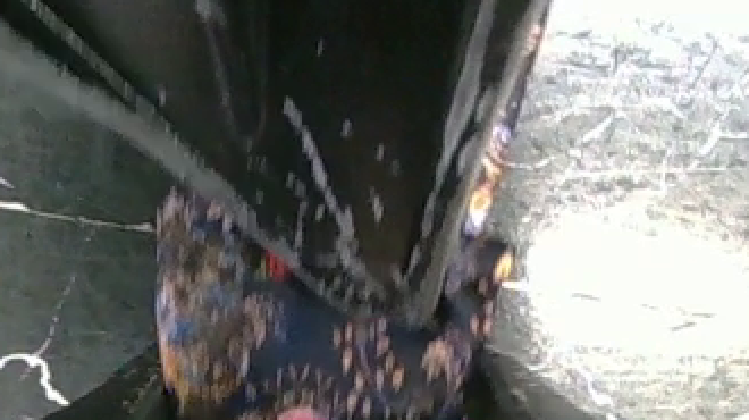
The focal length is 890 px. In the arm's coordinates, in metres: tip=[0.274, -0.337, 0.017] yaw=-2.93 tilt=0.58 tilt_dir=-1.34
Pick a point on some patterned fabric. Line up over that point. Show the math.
Patterned fabric: pixel (318, 418)
Where the gripper would land: (339, 354)
Error right in the picture ≈ -0.002 m
Error up in the picture ≈ 0.006 m (measured parallel to the ground, though from here the point appears below the landing spot)
Picture right, in the arm's axes = (cos(yaw), sin(yaw)) = (cos(-2.93), sin(-2.93)) = (-0.978, -0.210)
Picture up, in the arm's axes = (-sin(yaw), cos(yaw)) = (0.210, -0.978)
Move = error right * picture right + error up * picture up = -0.002 * (-0.978, -0.210) + 0.006 * (0.210, -0.978) = (0.003, -0.005) m
Goal = tip + move = (0.274, -0.337) + (0.003, -0.005) = (0.277, -0.342) m
Distance to move = sqrt(0.003^2 + (-0.005)^2) = 0.006 m
Lined up before the move (within 0.02 m)? 0.006 < 0.02, so yes
